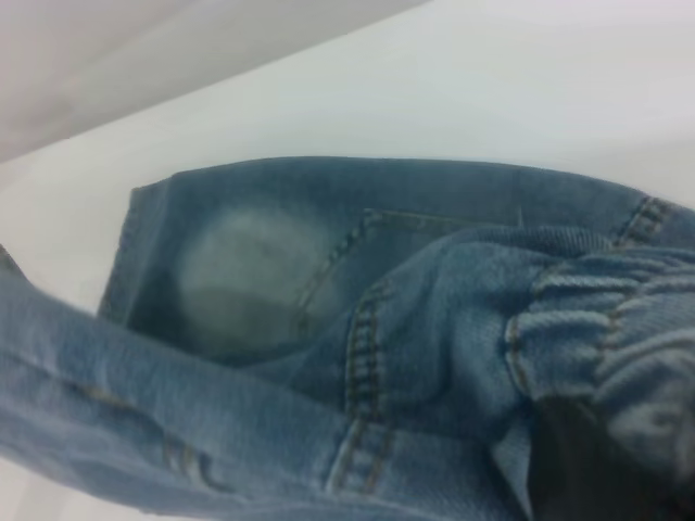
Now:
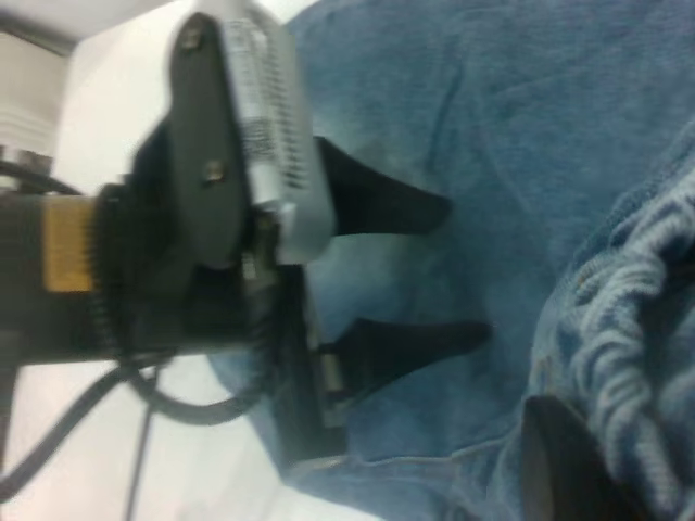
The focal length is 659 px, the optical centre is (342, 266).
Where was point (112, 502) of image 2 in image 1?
out of view
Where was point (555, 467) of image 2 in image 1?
on the gripper
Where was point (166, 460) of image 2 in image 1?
out of view
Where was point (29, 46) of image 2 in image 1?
out of view
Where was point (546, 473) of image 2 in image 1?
on the gripper
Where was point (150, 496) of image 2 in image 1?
out of view
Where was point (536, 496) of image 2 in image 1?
on the gripper
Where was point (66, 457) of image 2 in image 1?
out of view
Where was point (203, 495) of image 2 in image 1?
out of view
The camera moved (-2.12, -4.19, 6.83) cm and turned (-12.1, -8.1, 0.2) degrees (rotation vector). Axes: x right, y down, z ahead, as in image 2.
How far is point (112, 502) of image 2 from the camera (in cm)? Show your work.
Match in image 1: out of view, so can't triangulate
Estimated depth ~ 57.7 cm
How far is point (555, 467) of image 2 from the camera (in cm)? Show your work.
Match in image 1: it moves with the camera, so can't triangulate
Estimated depth ~ 9.9 cm
